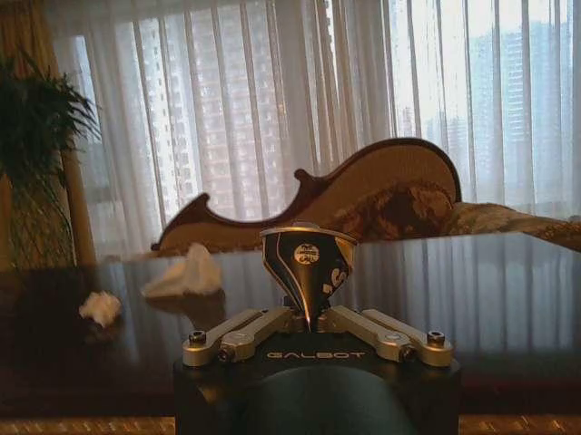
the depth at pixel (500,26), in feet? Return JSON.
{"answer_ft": 7.3}
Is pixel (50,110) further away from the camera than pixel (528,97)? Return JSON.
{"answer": false}
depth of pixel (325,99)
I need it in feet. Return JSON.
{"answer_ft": 7.9}
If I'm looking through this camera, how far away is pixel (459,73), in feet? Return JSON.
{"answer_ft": 7.5}
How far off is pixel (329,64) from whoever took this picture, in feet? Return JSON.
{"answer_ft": 7.8}
